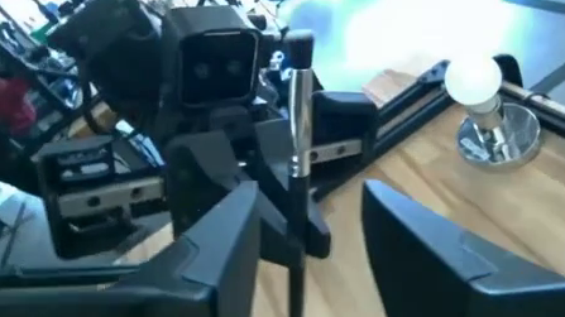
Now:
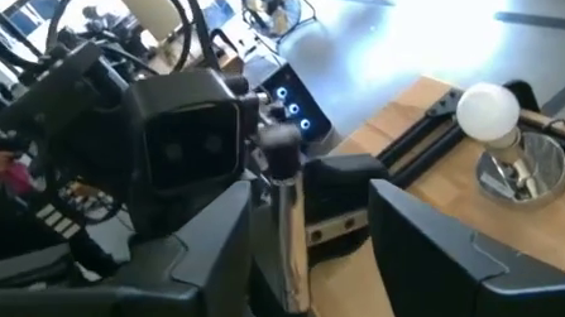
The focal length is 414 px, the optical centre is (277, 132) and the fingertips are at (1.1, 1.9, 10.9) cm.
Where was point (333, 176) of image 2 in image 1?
[332, 106]
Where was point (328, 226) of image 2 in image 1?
[324, 149]
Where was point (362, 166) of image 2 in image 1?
[357, 99]
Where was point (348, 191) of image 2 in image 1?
[343, 122]
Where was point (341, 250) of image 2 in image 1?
[334, 178]
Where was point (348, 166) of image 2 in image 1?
[345, 98]
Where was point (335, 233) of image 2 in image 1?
[329, 156]
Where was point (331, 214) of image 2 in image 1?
[328, 140]
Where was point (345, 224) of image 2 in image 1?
[340, 152]
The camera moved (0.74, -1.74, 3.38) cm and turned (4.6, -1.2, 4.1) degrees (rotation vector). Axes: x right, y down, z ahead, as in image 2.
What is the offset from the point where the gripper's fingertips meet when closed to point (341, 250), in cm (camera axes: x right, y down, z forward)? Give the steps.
Same point in image 1: (334, 178)
Lens distortion: small
Without the rotation = (334, 178) rotated by (-4.6, 1.2, -4.1) degrees = (348, 208)
Shift in y = 208 - 250 = -42 px
Pixels from centre = 208 - 132 = 76 px
Depth = (focal length · move down - pixels from centre · move ahead) / shift = (414 · (-1.74) - 76 · 3.38) / (-42) = (-720.36 - 256.88) / (-42) = -977.24 / (-42) = 23.3 cm
Right of the camera = (x - centre x) · depth / focal length = (341 - 277) · 23.3 / 414 = 3.6 cm
Down from the camera = (y - centre y) · depth / focal length = (250 - 132) · 23.3 / 414 = 6.6 cm
From the fingertips = (right, down, depth) - fingertips = (3.6, 6.6, 23.3) - (1.1, 1.9, 10.9) = (2.5, 4.7, 12.4) cm
Is that point where the fingertips would close? no
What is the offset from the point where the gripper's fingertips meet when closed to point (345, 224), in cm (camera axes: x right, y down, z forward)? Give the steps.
Same point in image 1: (340, 152)
Lens distortion: small
Without the rotation = (340, 152) rotated by (-4.6, 1.2, -4.1) degrees = (352, 181)
Shift in y = 181 - 224 = -43 px
Pixels from centre = 181 - 132 = 49 px
Depth = (focal length · move down - pixels from centre · move ahead) / shift = (414 · (-1.74) - 49 · 3.38) / (-43) = (-720.36 - 165.62) / (-43) = -885.98 / (-43) = 20.6 cm
Right of the camera = (x - centre x) · depth / focal length = (345 - 277) · 20.6 / 414 = 3.4 cm
Down from the camera = (y - centre y) · depth / focal length = (224 - 132) · 20.6 / 414 = 4.6 cm
From the fingertips = (right, down, depth) - fingertips = (3.4, 4.6, 20.6) - (1.1, 1.9, 10.9) = (2.3, 2.7, 9.7) cm
Is that point where the fingertips would close? no
